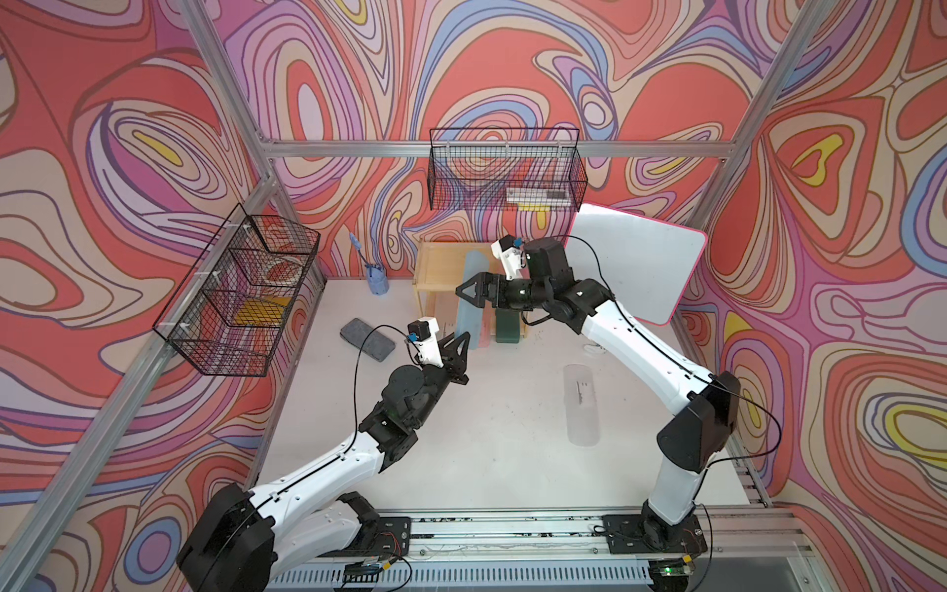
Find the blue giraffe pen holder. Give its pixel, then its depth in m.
(378, 282), 1.147 m
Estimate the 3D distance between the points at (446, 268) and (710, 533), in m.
0.810
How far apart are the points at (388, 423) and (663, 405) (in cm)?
42.8
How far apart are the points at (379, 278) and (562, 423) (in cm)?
68.4
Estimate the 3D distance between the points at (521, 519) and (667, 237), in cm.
78.7
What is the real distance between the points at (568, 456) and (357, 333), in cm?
66.3
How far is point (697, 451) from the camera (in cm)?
46.6
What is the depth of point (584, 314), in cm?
55.1
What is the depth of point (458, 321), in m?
0.745
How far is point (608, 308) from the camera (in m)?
0.557
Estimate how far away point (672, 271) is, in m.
0.967
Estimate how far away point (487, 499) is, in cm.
79.9
